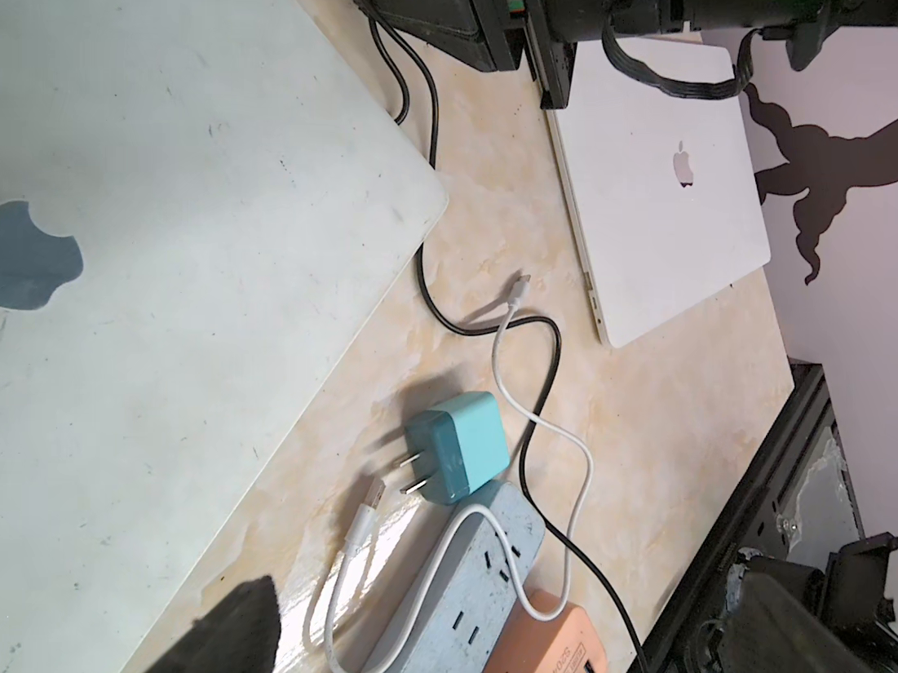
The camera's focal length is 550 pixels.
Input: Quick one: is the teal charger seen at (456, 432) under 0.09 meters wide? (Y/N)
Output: Y
